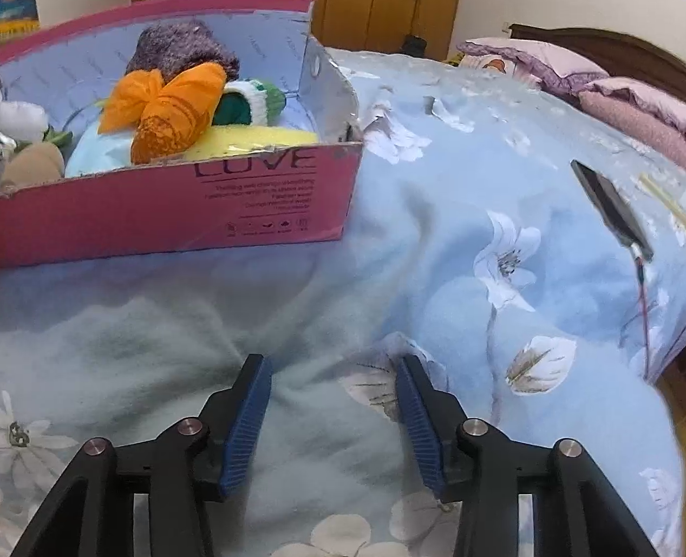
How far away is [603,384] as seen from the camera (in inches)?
4.70

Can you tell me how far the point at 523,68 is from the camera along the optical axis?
1.02 metres

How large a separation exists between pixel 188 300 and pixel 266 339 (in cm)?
3.5

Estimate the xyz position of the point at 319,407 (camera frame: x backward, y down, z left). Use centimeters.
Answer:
(-10.5, 4.3, 0.8)

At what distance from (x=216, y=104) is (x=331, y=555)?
187mm

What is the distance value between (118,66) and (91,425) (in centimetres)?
25.5

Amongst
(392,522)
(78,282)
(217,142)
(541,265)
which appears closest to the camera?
(392,522)

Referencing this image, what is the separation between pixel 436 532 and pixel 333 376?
0.217ft

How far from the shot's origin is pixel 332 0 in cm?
208.1

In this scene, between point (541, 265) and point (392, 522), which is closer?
point (392, 522)

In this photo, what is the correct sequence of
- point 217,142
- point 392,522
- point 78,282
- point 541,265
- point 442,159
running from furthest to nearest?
point 442,159, point 541,265, point 217,142, point 78,282, point 392,522

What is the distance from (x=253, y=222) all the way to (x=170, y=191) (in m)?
0.04

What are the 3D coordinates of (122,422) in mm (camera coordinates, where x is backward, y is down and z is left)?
(-84, 48, 72)

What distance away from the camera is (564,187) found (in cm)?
26.2

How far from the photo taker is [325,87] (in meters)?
0.19

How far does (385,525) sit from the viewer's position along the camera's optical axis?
0.273 feet

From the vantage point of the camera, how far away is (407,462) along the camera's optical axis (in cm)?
9.9

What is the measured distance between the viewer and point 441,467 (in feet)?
0.22

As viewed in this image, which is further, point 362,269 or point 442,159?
point 442,159

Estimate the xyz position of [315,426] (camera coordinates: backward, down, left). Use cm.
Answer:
(-10.1, 4.8, 0.9)

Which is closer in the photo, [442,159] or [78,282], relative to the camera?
[78,282]

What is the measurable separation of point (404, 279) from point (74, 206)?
0.14 metres

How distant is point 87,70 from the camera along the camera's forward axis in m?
0.17
